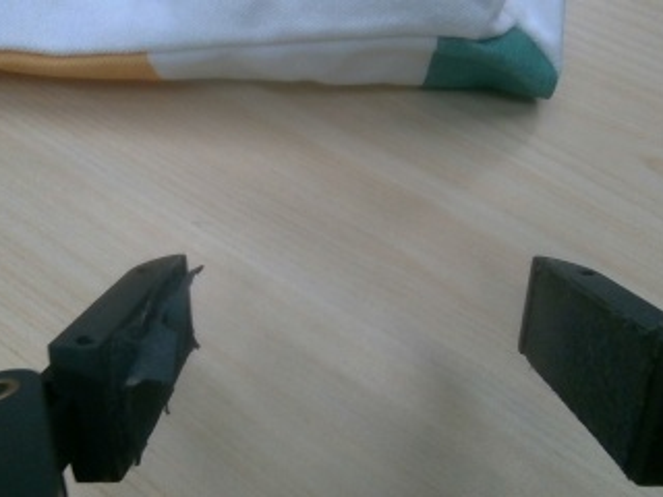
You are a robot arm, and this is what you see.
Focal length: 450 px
how much further is point (x=243, y=187) than point (x=589, y=363) from the cam
No need to be exact.
Something like 7 cm.
How do point (x=293, y=419) and point (x=599, y=108) compare, which is closer to the camera?
Looks like point (x=293, y=419).
distance from point (x=494, y=448) to point (x=293, y=419)? No need to be exact.
It's about 6 cm.
Can you see whether point (x=152, y=117) or point (x=494, y=448) is farther from the camera?
Point (x=152, y=117) lies farther out.
How much distance separates the camera from point (x=632, y=406)? No need to be exact.
Around 7 cm.
Measure the straight-line distance from point (x=589, y=363) to point (x=632, y=406). No need to be exact.
I'd say 1 cm.
